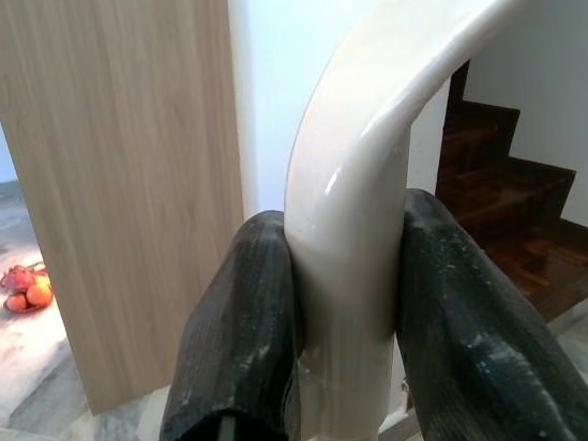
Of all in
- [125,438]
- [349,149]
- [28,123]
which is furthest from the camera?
[125,438]

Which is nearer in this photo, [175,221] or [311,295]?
[311,295]

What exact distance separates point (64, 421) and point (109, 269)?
0.43 meters

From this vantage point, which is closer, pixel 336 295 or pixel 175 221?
pixel 336 295

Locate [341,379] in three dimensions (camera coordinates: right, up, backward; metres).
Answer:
(0.010, -0.032, -0.088)

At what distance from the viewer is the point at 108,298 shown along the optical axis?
0.96 meters

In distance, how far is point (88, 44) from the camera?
77.3 centimetres

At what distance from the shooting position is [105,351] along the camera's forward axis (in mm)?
996

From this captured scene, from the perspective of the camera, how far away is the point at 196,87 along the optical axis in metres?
0.90

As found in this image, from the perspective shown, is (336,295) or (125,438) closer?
(336,295)

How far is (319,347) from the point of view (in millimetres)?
84

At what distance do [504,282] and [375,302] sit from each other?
0.84 inches

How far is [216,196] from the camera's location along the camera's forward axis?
39.87 inches

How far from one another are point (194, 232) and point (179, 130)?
0.24 metres

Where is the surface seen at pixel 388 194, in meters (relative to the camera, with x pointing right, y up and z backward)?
(0.015, 0.004, -0.067)

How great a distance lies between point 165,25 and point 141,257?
0.49m

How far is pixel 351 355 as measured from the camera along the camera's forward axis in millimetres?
84

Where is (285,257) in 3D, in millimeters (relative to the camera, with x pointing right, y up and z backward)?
(-1, -6, -72)

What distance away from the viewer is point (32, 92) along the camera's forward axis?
760 millimetres

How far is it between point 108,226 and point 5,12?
413mm

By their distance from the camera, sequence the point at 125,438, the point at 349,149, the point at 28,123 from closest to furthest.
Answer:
the point at 349,149, the point at 28,123, the point at 125,438

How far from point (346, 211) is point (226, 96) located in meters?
0.93

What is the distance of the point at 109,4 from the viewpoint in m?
0.77
